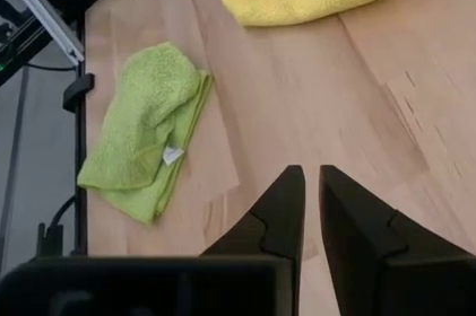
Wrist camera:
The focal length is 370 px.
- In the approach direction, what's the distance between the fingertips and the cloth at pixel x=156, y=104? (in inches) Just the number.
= 9.8
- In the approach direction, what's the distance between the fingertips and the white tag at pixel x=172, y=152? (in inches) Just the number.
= 8.5
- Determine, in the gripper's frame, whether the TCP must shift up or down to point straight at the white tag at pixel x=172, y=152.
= down
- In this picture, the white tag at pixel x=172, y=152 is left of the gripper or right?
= left
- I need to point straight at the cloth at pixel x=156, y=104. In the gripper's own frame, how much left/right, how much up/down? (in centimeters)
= left: 13.4, then down: 6.1
